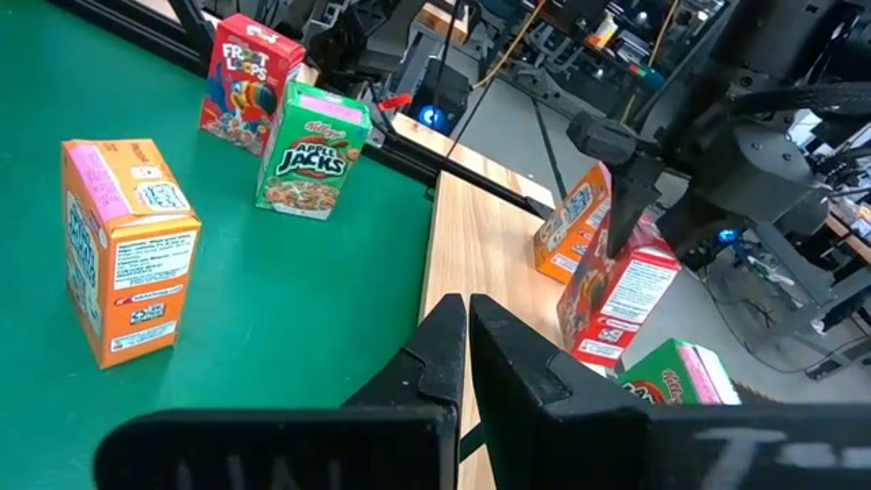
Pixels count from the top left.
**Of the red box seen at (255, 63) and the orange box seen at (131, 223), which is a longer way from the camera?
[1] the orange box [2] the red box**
[2] the red box

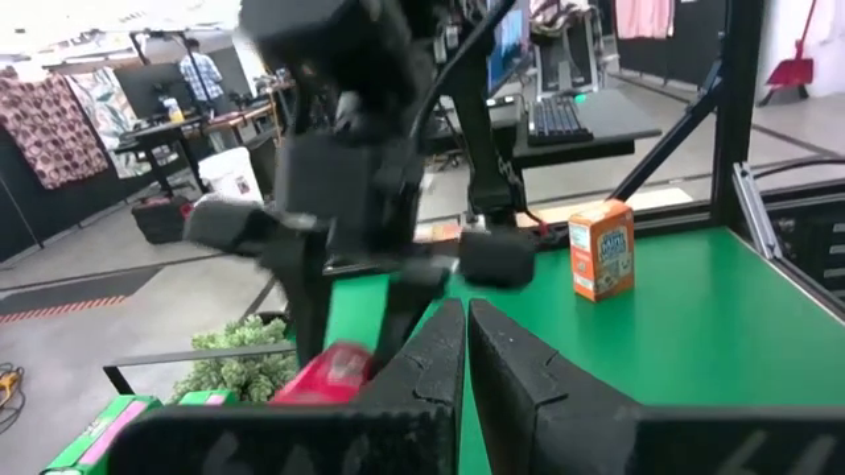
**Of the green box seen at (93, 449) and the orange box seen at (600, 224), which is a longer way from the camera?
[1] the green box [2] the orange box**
[2] the orange box

